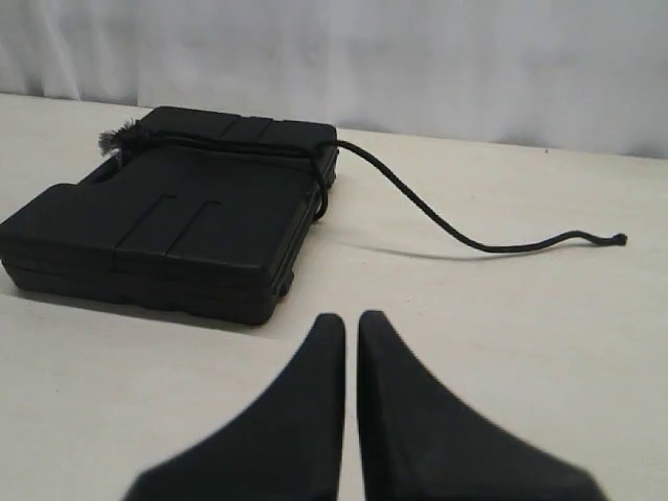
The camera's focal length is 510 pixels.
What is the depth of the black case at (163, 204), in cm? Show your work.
Physical span ≈ 21.0 cm
Edges: (51, 187), (308, 227)
Apparent span = √((308 - 51)² + (227 - 187)²) = 260 px
Distance from the camera = focal length · physical span / apparent span = 510 · 21.0 / 260 = 41.2 cm
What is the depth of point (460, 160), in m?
0.649
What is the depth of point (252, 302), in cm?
36.6
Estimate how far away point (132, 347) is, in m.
0.359
